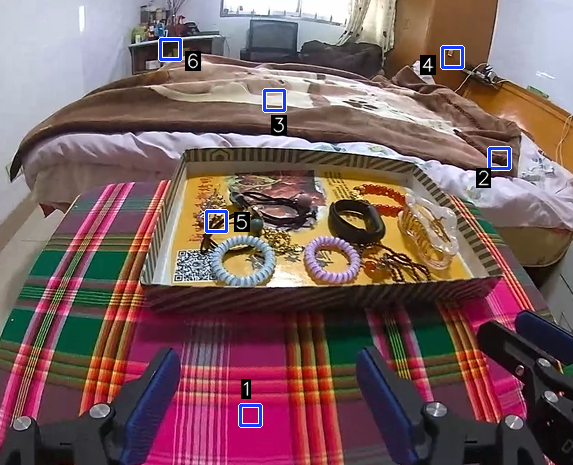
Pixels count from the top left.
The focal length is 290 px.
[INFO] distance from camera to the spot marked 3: 87.8 cm
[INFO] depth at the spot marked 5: 29.0 cm
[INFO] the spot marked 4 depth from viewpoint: 161.5 cm
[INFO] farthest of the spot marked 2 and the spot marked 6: The spot marked 6
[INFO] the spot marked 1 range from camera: 15.2 cm
